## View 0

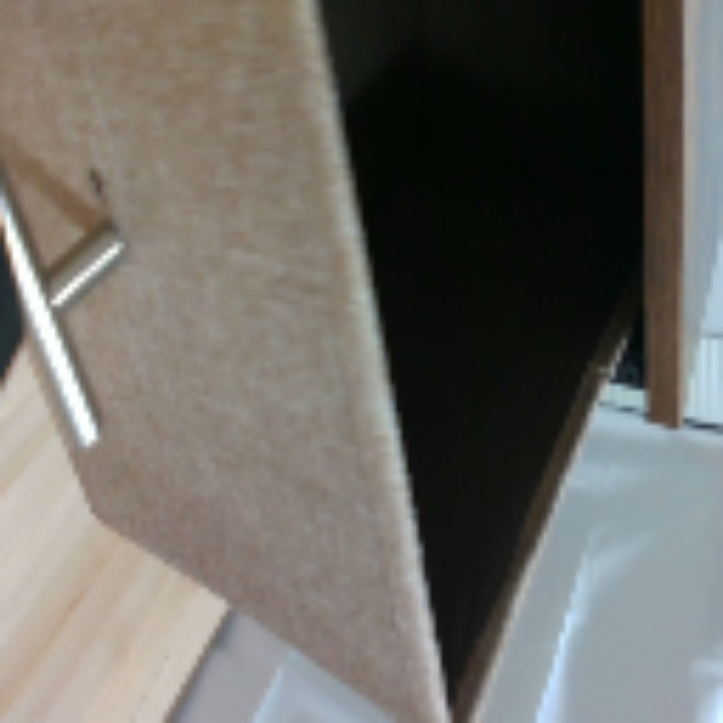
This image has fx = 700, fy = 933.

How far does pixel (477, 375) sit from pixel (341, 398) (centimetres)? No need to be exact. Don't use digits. seventeen centimetres
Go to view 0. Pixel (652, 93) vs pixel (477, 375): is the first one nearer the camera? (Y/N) Y
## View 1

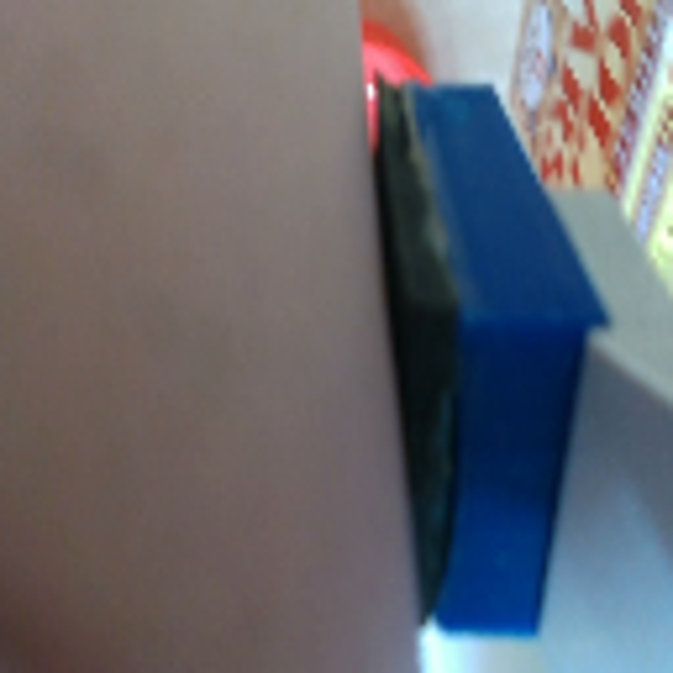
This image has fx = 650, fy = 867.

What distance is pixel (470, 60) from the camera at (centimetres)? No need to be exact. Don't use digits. thirty centimetres
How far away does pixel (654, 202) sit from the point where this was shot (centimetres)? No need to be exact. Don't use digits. twenty-one centimetres
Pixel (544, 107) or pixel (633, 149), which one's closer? pixel (633, 149)
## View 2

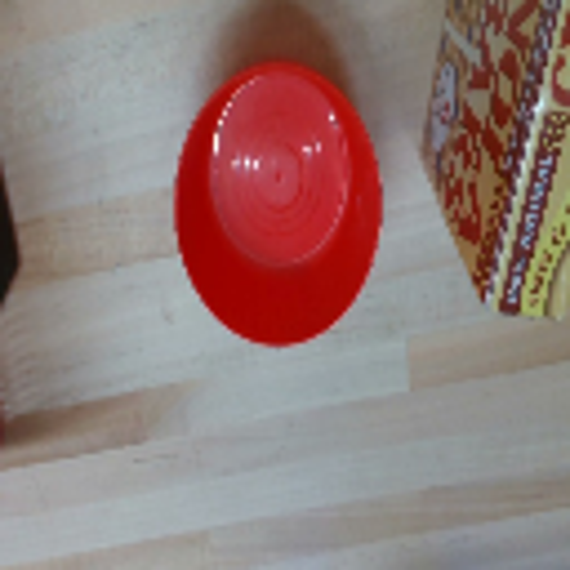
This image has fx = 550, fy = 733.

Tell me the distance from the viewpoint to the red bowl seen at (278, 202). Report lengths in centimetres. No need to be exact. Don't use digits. thirty-two centimetres
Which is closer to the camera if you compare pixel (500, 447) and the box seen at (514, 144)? the box seen at (514, 144)
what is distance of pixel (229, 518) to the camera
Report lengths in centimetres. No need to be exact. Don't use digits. forty-one centimetres
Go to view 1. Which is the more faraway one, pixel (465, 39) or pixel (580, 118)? pixel (465, 39)
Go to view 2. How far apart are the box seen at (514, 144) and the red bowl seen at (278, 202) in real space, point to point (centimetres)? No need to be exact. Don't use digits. fourteen centimetres
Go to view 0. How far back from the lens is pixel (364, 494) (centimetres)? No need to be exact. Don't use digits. nineteen centimetres
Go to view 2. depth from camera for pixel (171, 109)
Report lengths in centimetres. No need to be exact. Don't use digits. thirty centimetres
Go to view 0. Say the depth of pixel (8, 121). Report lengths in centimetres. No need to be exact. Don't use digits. twenty-two centimetres
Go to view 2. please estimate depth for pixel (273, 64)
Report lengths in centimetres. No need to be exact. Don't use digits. twenty-seven centimetres
